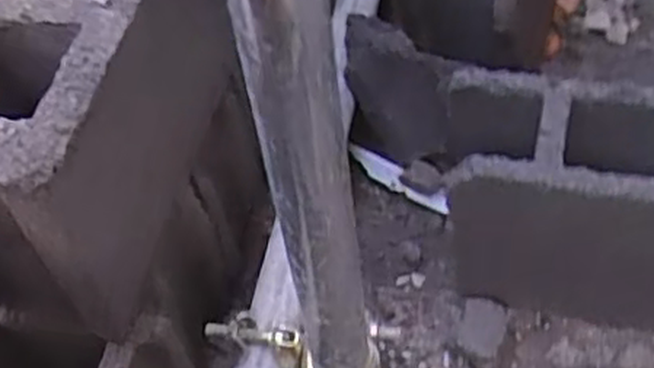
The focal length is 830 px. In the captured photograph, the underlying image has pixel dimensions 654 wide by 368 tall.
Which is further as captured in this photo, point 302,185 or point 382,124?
point 382,124

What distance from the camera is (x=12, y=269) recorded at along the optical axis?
22.21 inches

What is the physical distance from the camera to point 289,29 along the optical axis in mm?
386

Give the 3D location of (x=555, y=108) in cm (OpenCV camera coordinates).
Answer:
(19.3, -6.4, 70.2)

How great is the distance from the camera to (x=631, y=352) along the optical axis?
0.751 metres

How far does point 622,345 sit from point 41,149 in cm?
54.6

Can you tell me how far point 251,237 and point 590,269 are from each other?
1.161 feet

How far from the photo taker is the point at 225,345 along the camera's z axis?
31.16 inches

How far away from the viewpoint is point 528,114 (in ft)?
2.387

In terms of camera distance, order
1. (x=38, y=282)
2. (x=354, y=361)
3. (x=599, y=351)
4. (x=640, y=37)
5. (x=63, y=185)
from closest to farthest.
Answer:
(x=63, y=185), (x=38, y=282), (x=354, y=361), (x=599, y=351), (x=640, y=37)

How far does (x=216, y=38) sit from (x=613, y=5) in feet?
1.885

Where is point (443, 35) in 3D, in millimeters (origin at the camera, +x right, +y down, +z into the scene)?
(123, -157, 883)

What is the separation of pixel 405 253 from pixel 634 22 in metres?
0.454

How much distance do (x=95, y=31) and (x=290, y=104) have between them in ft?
0.541

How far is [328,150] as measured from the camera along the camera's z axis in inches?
18.28

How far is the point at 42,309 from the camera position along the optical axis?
1.990 ft

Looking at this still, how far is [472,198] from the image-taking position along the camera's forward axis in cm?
68.4

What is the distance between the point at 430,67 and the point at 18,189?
1.569 feet

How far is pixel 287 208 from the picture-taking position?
1.582ft

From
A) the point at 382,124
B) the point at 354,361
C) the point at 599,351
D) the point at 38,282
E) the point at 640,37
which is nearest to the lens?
the point at 38,282

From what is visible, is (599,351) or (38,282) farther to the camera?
(599,351)

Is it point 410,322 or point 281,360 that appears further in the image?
point 410,322

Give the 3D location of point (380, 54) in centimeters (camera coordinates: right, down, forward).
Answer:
(5.4, -13.0, 84.0)
